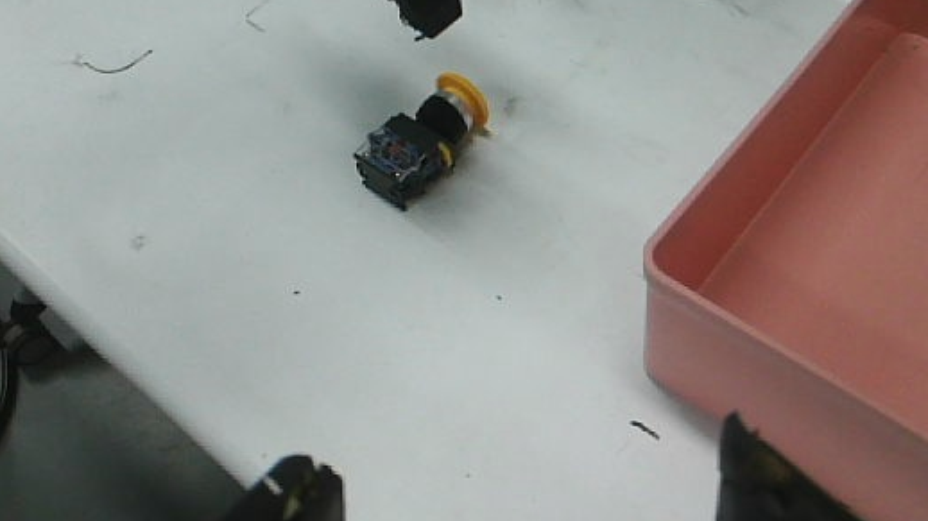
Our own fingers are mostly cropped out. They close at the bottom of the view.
Query: Say how far the tool tip is from the pink plastic bin at x=867, y=280. Use cm.
Result: approx. 38.6 centimetres
